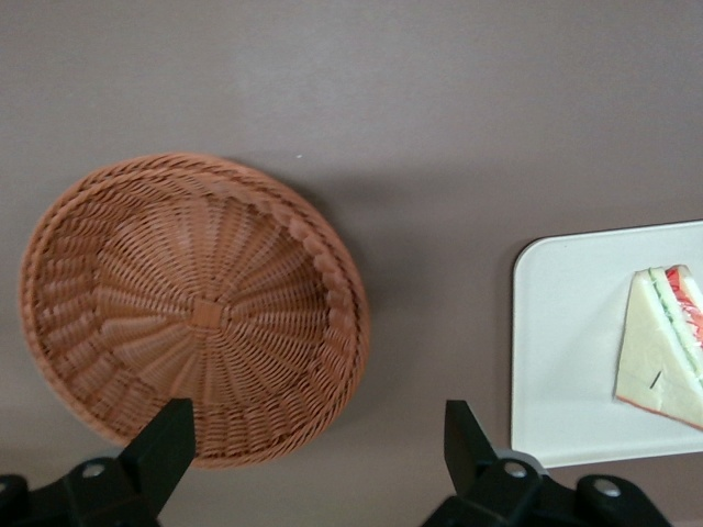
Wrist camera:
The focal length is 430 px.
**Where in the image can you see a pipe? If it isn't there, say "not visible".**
not visible

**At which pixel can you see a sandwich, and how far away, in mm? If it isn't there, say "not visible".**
[659, 351], 385 millimeters

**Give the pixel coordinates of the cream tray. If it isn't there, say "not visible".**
[560, 329]

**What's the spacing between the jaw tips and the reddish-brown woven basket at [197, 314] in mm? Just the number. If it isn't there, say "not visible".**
272

